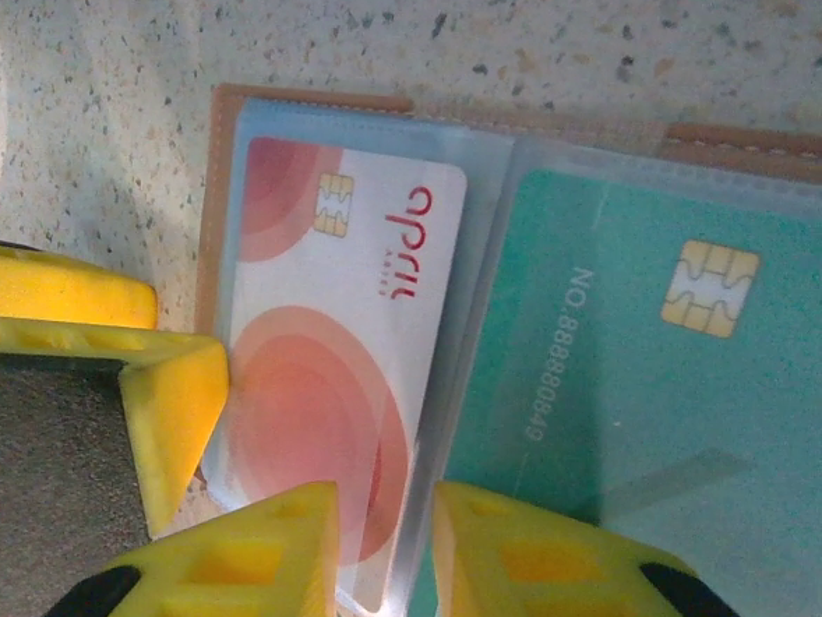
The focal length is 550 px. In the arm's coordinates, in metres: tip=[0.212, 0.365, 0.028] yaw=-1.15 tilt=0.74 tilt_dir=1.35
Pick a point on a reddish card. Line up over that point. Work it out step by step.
Reddish card: pixel (334, 384)
Going straight down, the gripper lands at: (409, 495)
Gap right in the image ≈ -0.017 m
Gap up in the image ≈ 0.019 m
Image right, in the arm's axes = (cos(yaw), sin(yaw)) = (cos(-1.15), sin(-1.15)) = (0.408, -0.913)
Image up, in the arm's axes = (-sin(yaw), cos(yaw)) = (0.913, 0.408)
Move = gap right · image right + gap up · image up = -0.017 · (0.408, -0.913) + 0.019 · (0.913, 0.408) = (0.010, 0.023) m
New position = tip + move = (0.212, 0.365) + (0.010, 0.023) = (0.222, 0.388) m
Distance to move = √(0.010² + 0.023²) = 0.025 m
Lined up before the move (within 0.02 m)? 0.025 ≥ 0.02, so no
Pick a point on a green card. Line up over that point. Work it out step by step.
Green card: pixel (599, 384)
Going straight down, the gripper lands at: (409, 495)
Gap right in the image ≈ 0.033 m
Gap up in the image ≈ 0.023 m
Image right, in the arm's axes = (cos(yaw), sin(yaw)) = (cos(-1.15), sin(-1.15)) = (0.408, -0.913)
Image up, in the arm's axes = (-sin(yaw), cos(yaw)) = (0.913, 0.408)
Move = gap right · image right + gap up · image up = 0.033 · (0.408, -0.913) + 0.023 · (0.913, 0.408) = (0.034, -0.021) m
New position = tip + move = (0.212, 0.365) + (0.034, -0.021) = (0.246, 0.344) m
Distance to move = √(0.034² + (-0.021)²) = 0.040 m
Lined up before the move (within 0.02 m)? 0.040 ≥ 0.02, so no
